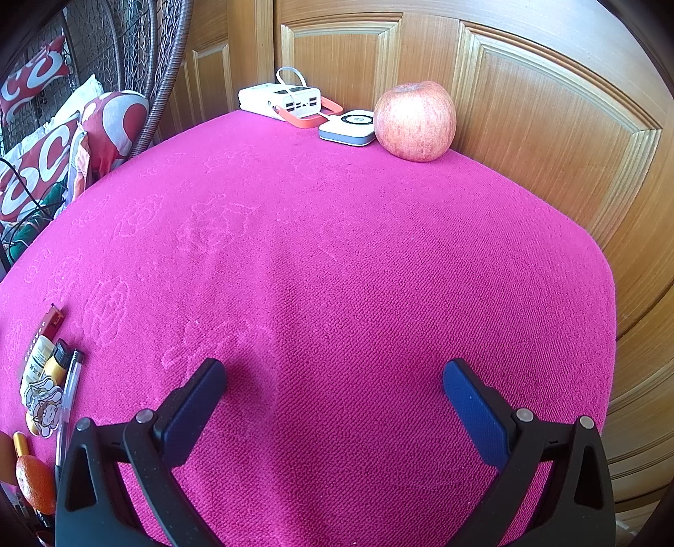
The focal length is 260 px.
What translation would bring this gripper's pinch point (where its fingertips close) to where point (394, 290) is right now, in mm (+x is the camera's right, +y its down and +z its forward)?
(32, -34, 9)

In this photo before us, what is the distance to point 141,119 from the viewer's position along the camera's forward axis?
0.27 metres

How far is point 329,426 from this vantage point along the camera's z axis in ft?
0.32

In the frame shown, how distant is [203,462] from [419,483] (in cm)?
9.4

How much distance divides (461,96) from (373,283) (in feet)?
0.82

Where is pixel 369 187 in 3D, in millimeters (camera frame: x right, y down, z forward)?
(28, -77, 195)

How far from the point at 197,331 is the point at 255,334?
33mm

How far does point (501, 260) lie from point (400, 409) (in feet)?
0.40

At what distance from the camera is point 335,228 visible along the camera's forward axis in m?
0.17

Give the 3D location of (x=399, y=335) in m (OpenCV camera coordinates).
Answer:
(0.032, 0.025, 0.123)

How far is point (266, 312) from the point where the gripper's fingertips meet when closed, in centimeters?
4.2

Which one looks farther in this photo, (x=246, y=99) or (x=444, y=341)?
(x=246, y=99)

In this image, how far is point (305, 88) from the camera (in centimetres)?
29.8

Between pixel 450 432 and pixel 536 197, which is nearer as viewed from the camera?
pixel 450 432

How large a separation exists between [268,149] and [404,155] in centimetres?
14.0

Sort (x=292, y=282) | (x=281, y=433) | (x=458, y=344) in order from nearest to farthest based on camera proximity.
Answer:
(x=281, y=433) → (x=458, y=344) → (x=292, y=282)

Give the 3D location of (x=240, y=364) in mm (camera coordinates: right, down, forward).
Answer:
(-44, 38, 113)

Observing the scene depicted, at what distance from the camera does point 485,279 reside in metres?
0.14

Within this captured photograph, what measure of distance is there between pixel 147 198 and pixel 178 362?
0.19 metres

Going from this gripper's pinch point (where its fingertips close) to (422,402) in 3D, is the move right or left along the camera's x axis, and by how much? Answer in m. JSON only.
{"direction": "right", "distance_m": 0.038}

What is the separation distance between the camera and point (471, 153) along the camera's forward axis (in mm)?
244

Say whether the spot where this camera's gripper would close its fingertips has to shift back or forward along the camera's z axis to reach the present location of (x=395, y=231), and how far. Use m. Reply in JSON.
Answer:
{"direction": "forward", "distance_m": 0.036}

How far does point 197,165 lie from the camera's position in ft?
0.76

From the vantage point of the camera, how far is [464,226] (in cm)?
17.0

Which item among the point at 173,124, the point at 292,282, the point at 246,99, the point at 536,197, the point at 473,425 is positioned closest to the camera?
the point at 473,425

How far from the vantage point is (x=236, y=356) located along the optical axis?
11.6cm
